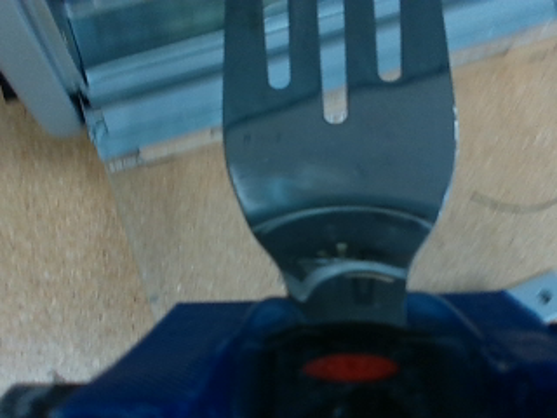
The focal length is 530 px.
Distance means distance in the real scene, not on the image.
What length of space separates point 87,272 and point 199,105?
0.401 feet

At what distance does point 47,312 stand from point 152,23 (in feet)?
0.56

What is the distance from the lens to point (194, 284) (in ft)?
1.05

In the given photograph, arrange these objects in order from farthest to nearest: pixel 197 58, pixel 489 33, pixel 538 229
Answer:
pixel 538 229 > pixel 489 33 > pixel 197 58

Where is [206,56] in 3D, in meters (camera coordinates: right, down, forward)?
(-0.041, -0.076, 0.268)

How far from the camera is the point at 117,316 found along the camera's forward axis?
1.017 ft

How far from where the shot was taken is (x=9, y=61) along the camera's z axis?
0.21 meters

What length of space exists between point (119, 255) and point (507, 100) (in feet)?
0.93

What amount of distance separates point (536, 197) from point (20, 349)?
33.5cm

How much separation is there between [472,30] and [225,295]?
0.699 ft

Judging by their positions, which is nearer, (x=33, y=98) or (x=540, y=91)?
(x=33, y=98)

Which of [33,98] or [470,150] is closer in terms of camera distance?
[33,98]

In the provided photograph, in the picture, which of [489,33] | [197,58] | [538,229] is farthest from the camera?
[538,229]

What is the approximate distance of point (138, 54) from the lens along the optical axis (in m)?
0.26

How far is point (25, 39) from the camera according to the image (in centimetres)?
20.3

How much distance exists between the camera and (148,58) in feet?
0.86

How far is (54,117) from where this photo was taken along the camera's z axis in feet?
0.82

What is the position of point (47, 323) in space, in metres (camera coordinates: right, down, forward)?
(-0.136, 0.065, 0.305)

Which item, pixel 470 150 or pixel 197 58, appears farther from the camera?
pixel 470 150

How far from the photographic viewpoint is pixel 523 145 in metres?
0.37

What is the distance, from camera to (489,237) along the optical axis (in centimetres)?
35.0

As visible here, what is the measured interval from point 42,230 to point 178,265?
3.26 inches

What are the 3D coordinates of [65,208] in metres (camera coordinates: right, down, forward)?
(-0.135, 0.000, 0.325)
